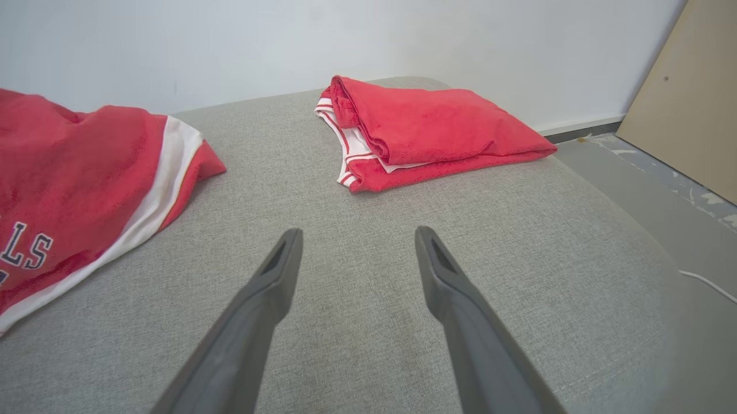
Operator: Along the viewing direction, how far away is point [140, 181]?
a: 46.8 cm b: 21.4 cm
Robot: b
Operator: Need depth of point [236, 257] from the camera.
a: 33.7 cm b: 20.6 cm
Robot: b
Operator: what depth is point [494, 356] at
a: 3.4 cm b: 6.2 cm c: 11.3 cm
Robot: b
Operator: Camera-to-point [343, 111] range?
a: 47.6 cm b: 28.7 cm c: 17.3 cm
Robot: b
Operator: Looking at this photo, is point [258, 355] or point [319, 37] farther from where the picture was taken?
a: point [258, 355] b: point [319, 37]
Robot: b
